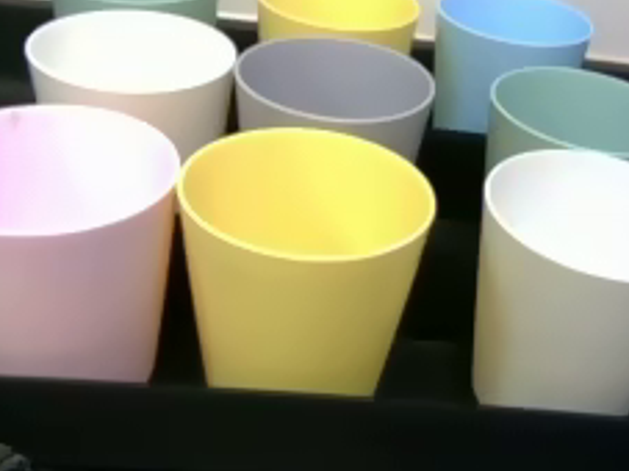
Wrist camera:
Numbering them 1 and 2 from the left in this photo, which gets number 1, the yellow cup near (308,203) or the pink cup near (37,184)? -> the pink cup
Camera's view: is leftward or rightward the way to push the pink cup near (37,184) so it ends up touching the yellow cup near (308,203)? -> rightward
